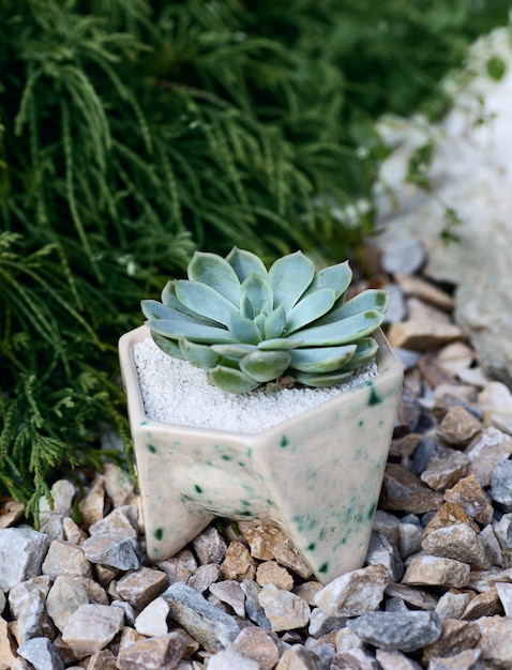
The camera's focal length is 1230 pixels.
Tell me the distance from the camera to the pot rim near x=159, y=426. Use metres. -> 0.479 m
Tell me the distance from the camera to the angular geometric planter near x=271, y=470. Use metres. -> 0.470 m
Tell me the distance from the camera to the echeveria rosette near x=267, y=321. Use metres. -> 0.501 m
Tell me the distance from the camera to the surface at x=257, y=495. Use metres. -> 0.489 m
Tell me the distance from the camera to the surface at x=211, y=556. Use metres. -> 0.537 m
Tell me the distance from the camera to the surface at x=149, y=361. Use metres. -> 0.520 m
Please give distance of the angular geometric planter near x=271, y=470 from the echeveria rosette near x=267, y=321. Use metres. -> 0.065 m
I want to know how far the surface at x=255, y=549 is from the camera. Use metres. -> 0.528 m
